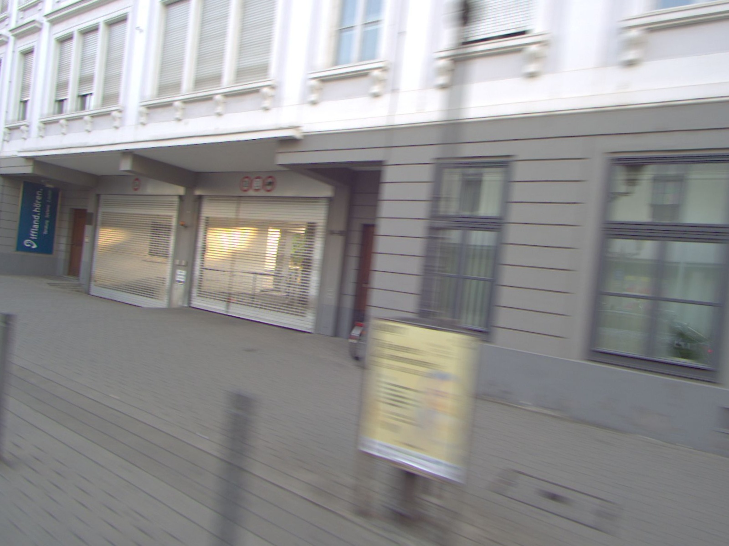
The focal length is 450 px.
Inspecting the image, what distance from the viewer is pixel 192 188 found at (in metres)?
13.1

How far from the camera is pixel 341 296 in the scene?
10088 millimetres

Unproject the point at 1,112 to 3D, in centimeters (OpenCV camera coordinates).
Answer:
(-1244, -529, 1629)

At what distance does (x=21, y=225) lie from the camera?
16.6m

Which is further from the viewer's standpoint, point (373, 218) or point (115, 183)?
point (115, 183)

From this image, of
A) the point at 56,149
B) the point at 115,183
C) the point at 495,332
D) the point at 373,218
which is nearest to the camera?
the point at 495,332

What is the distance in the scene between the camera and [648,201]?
227 inches

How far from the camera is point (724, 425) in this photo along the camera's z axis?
461cm

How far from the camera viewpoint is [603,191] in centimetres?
552

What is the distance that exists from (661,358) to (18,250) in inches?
768

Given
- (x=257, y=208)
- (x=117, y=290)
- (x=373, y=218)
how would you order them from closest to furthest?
(x=373, y=218) → (x=257, y=208) → (x=117, y=290)

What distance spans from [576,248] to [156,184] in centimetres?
1262

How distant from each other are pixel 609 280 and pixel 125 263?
16639 mm

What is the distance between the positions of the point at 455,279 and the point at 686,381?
308 centimetres

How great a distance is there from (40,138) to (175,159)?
612 centimetres

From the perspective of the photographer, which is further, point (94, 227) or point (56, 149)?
point (94, 227)

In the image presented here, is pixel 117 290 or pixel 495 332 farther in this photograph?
pixel 117 290

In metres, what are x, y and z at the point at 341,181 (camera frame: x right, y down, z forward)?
(-0.49, -1.90, 9.78)

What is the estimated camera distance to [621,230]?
533 centimetres

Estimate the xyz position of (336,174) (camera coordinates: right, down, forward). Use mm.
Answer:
(-581, -2002, 9581)

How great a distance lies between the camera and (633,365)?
17.0ft

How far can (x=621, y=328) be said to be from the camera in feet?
19.0

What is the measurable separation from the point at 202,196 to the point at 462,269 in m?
9.03
